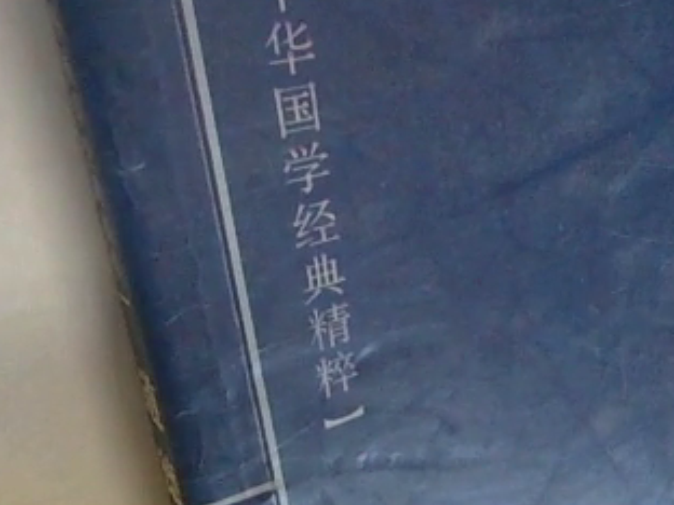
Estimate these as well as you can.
### How far does the surface at [42, 52] lie from the point of view of this shot?
approximately 7.6 centimetres

### Measure how far the surface at [670, 221] and the surface at [42, 52] are from each other.
approximately 7.1 centimetres

### From the camera, how far is the surface at [437, 262]?
approximately 8.8 centimetres

### How far into the scene is the surface at [167, 91], counting from the camera?
approximately 7.4 centimetres

### Work out which of the surface at [204, 193] and the surface at [670, 221] is closer to the camera.
the surface at [204, 193]

### Can you tell how far the surface at [160, 437] is from the camera?
approximately 8.3 centimetres

